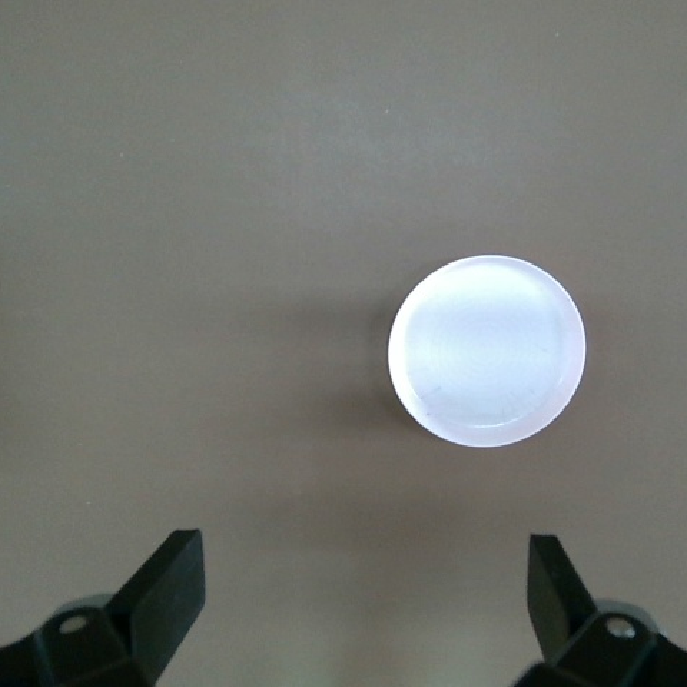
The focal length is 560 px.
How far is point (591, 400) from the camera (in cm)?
54.7
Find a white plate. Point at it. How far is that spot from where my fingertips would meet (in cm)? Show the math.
Where the fingertips would meet: pixel (370, 547), depth ~ 16.4 cm
White plate: pixel (487, 332), depth ~ 52.7 cm
Forward = object depth - fingertip depth = 52.7 - 16.4 = 36.3 cm
Right of the fingertips ~ 8.7 cm
Down from the fingertips ~ -7.2 cm
Straight-line distance = sqrt(forward**2 + right**2 + down**2) = sqrt(36.3**2 + 8.7**2 + (-7.2)**2) = 38.0 cm
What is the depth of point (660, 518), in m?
0.574
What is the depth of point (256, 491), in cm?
56.4
